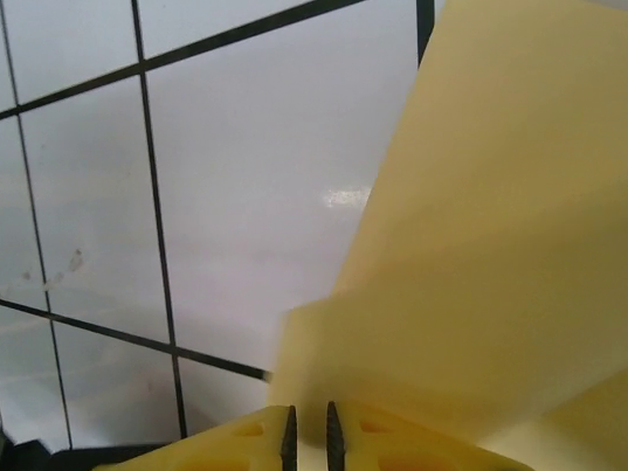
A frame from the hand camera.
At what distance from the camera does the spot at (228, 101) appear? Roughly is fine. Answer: roughly 13 cm
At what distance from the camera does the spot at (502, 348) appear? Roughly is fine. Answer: roughly 8 cm
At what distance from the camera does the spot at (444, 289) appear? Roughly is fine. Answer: roughly 8 cm
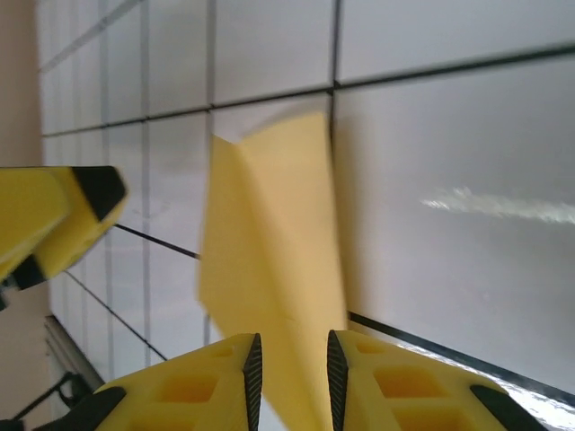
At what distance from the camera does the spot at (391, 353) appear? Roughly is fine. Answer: roughly 7 cm
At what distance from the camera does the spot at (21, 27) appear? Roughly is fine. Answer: roughly 58 cm
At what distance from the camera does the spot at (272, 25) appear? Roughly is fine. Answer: roughly 18 cm
